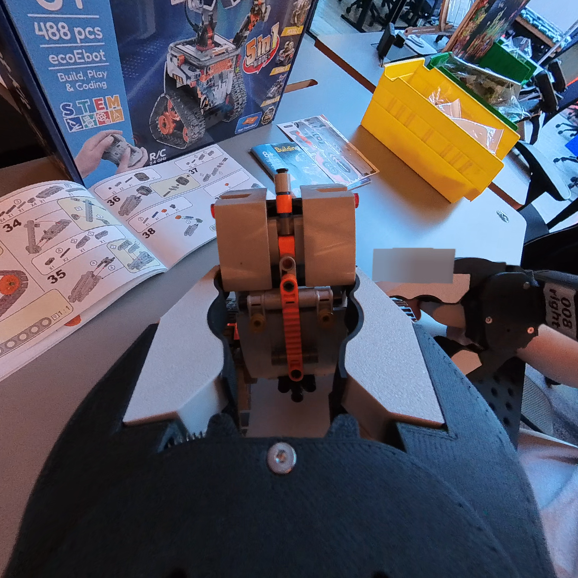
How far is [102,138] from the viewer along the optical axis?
22.8 cm

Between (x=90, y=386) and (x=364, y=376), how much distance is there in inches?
8.54

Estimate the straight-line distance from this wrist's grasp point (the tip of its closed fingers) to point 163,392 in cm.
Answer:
10.1

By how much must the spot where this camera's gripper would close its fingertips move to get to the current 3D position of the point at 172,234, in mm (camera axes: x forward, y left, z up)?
(106, 123, 43)

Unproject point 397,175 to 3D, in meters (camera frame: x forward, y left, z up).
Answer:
(0.489, -0.219, 0.230)

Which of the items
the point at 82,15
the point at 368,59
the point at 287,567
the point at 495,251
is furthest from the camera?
the point at 368,59

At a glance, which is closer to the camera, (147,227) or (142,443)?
(142,443)

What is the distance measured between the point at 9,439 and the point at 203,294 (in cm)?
18.7

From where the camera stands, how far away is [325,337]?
0.122 metres

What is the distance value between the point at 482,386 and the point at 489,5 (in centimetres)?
124.9

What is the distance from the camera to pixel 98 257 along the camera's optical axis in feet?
0.696

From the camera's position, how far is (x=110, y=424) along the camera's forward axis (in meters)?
0.060

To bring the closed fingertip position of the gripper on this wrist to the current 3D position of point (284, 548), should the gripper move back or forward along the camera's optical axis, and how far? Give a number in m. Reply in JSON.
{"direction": "back", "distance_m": 0.113}

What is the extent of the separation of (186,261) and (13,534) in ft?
0.715

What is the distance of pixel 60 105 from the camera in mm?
186

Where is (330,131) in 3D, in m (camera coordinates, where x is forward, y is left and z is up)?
(0.475, -0.082, 0.309)

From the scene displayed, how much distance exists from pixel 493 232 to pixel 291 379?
1.986 ft

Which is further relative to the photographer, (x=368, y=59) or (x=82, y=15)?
(x=368, y=59)

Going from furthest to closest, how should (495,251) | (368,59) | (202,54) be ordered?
(368,59) > (495,251) > (202,54)

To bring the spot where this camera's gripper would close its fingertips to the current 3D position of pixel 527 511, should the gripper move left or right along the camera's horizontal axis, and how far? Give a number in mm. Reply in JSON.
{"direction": "right", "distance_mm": 45}

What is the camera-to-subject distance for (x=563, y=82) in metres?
0.960

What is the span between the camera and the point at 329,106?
20.56 inches

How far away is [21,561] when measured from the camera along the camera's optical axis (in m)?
0.041

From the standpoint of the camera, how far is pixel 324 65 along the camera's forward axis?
24.00 inches

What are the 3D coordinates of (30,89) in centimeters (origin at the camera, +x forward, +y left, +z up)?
(16.9, 18.0, 13.9)

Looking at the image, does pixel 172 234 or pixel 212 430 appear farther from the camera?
pixel 172 234

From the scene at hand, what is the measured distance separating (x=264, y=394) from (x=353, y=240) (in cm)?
17.6
